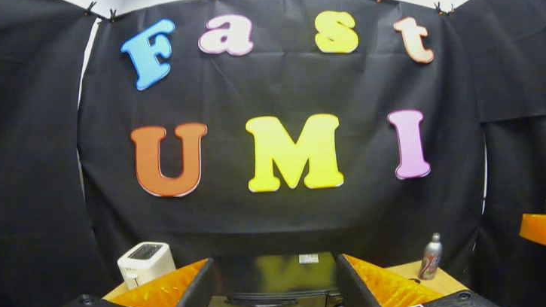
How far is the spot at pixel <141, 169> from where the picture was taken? 88.7 centimeters
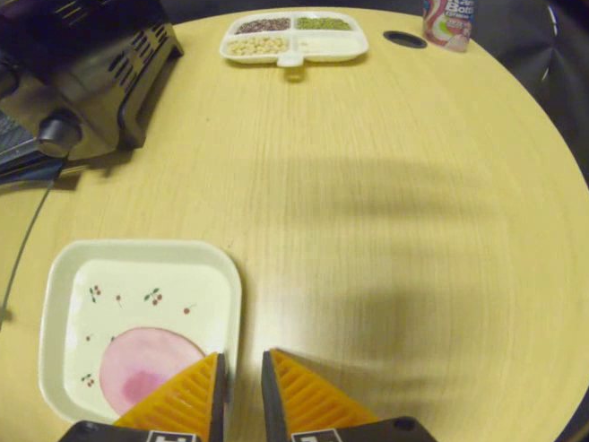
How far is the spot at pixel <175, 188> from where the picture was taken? 19.0 centimeters
